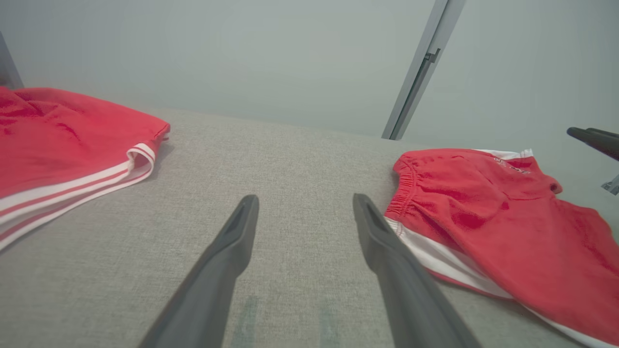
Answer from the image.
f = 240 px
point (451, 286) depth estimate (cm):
19
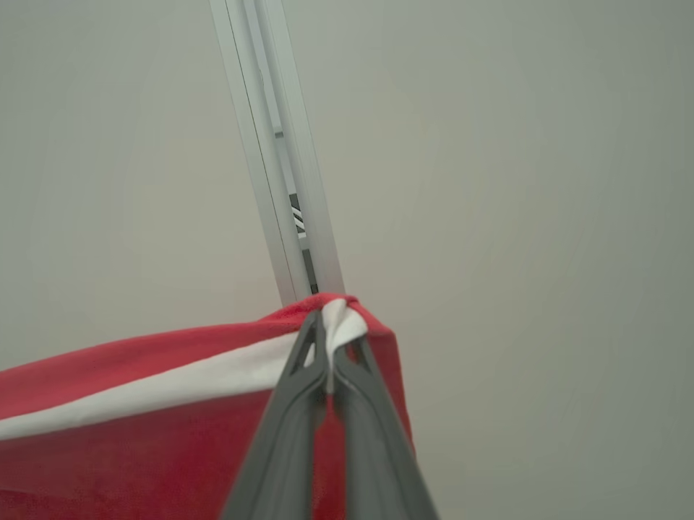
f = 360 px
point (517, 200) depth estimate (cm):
39
